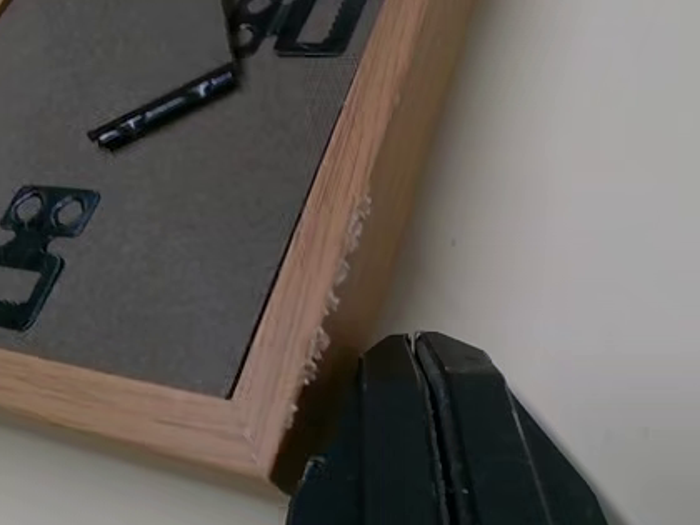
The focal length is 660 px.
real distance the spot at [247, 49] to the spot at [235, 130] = 0.021 m
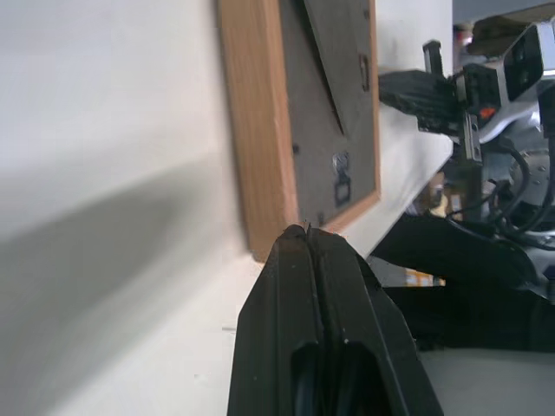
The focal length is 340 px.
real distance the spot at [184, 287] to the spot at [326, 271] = 0.074 m
